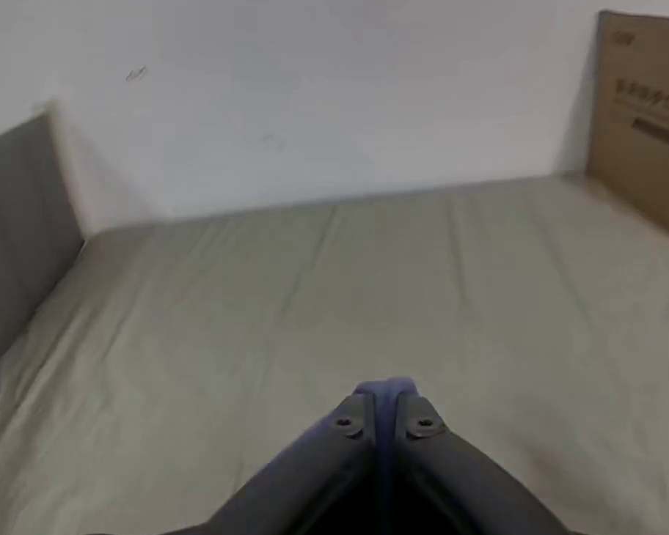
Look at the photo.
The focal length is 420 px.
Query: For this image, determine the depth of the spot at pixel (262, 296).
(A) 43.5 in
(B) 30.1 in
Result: B
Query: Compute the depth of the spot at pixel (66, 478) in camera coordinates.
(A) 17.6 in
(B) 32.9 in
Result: A
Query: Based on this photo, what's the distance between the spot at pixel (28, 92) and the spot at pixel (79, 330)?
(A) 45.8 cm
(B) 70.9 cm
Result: B
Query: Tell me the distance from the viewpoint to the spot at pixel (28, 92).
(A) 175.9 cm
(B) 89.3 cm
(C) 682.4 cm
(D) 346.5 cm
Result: B
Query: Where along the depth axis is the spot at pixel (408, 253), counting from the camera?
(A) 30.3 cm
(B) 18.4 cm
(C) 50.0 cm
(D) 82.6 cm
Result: D
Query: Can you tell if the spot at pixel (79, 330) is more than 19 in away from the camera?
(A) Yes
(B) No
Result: A
